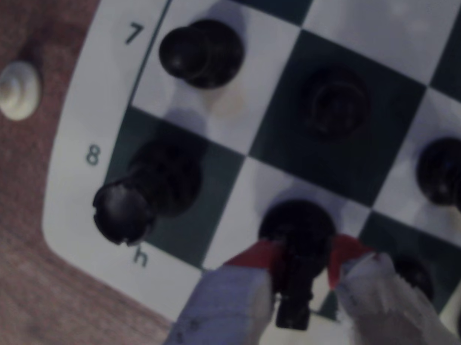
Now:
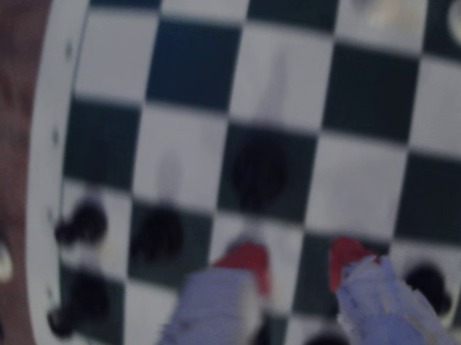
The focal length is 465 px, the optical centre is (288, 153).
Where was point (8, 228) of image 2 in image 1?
[49, 47]
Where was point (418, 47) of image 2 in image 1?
out of view
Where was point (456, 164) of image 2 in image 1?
out of view
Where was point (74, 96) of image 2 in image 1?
out of view
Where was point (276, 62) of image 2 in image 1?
out of view
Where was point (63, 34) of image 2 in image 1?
out of view
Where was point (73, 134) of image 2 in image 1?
out of view
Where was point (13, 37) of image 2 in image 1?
out of view
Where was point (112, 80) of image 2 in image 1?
out of view
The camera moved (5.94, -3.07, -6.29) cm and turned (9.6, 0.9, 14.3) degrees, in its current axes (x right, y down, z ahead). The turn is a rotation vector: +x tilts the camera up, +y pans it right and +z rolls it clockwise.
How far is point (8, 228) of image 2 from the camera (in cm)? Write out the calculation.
In image 1: (49, 47)
Lens distortion: too large to triangulate
Depth by eye ≈ 18.4 cm
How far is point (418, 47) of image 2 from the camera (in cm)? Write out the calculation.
In image 1: out of view, so can't triangulate
Depth by eye ≈ 17.9 cm
